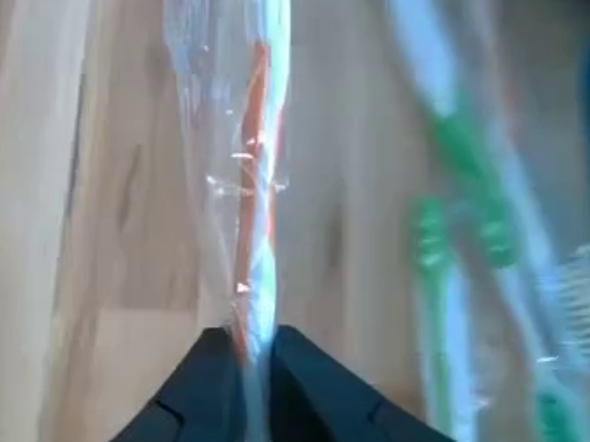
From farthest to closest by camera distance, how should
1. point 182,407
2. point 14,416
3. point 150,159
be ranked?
point 150,159 → point 14,416 → point 182,407

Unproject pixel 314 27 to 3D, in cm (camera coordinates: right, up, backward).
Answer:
(0.6, 6.7, -20.3)

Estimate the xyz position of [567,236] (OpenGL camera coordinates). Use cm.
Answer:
(8.4, -0.5, -19.4)

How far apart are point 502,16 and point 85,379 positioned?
0.187 m

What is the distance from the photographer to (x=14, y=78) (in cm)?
17.9

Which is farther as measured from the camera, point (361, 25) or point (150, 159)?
point (361, 25)

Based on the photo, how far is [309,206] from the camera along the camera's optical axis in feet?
0.599

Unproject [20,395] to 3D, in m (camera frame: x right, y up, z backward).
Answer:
(-0.078, -0.050, -0.150)

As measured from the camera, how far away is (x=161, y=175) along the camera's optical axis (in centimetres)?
17.8

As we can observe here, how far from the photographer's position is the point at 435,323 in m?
0.176

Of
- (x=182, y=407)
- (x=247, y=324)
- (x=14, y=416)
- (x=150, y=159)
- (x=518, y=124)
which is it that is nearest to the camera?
(x=182, y=407)

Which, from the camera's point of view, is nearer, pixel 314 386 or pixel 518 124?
pixel 314 386

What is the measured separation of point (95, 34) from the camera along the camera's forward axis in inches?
7.45

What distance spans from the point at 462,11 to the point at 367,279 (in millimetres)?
104

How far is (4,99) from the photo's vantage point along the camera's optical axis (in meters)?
0.177

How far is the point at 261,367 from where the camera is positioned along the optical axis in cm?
9.3

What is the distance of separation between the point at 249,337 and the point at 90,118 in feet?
0.379

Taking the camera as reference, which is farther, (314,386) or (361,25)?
(361,25)

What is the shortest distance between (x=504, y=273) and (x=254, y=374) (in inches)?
4.57

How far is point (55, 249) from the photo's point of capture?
0.164 metres

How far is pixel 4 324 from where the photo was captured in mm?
155

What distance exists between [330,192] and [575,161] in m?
0.083

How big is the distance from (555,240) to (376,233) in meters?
0.056
